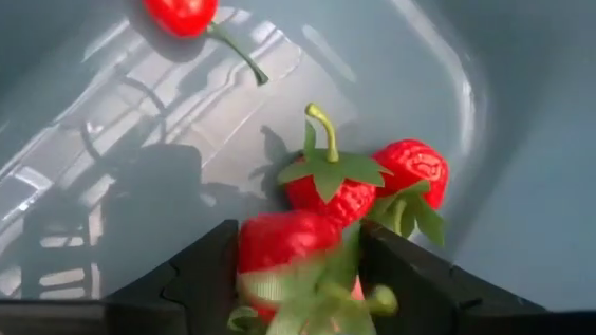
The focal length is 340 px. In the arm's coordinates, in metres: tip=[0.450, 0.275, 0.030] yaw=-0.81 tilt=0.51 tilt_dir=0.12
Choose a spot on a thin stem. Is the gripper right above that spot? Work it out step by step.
Thin stem: pixel (240, 52)
Going straight down, the gripper lands at: (292, 232)
Gap right in the image ~ -0.011 m
Gap up in the image ~ 0.065 m
Image right, in the arm's axes = (cos(yaw), sin(yaw)) = (cos(-0.81), sin(-0.81)) = (0.689, -0.724)
Image up, in the arm's axes = (-sin(yaw), cos(yaw)) = (0.724, 0.689)
Move = gap right * image right + gap up * image up = -0.011 * (0.689, -0.724) + 0.065 * (0.724, 0.689) = (0.039, 0.053) m
New position = tip + move = (0.450, 0.275) + (0.039, 0.053) = (0.489, 0.328) m
Length of the move = sqrt(0.039**2 + 0.053**2) = 0.066 m
Lined up (within 0.02 m)? 0.066 >= 0.02, so no
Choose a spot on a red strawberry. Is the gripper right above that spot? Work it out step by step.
Red strawberry: pixel (287, 256)
Going straight down, the gripper lands at: (292, 232)
Gap right in the image ~ -0.009 m
Gap up in the image ~ -0.004 m
Image right, in the arm's axes = (cos(yaw), sin(yaw)) = (cos(-0.81), sin(-0.81)) = (0.689, -0.724)
Image up, in the arm's axes = (-sin(yaw), cos(yaw)) = (0.724, 0.689)
Move = gap right * image right + gap up * image up = -0.009 * (0.689, -0.724) + (-0.004) * (0.724, 0.689) = (-0.009, 0.004) m
New position = tip + move = (0.450, 0.275) + (-0.009, 0.004) = (0.441, 0.279) m
Length of the move = sqrt((-0.009)**2 + 0.004**2) = 0.010 m
Lined up (within 0.02 m)? 0.010 < 0.02, so yes
